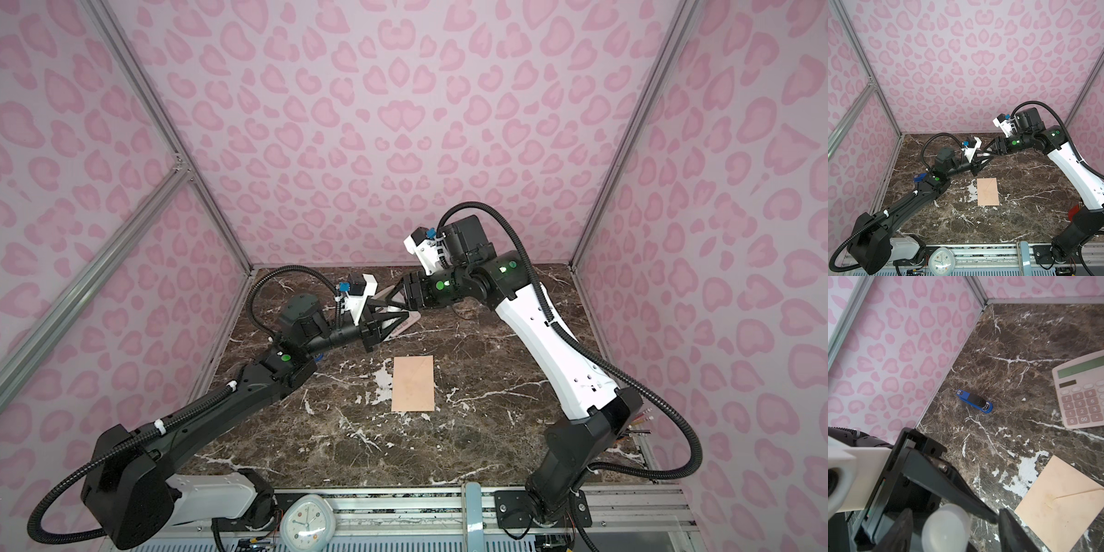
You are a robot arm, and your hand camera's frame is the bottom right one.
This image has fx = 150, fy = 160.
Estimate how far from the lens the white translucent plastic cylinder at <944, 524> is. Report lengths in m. Roughly 0.09 m.
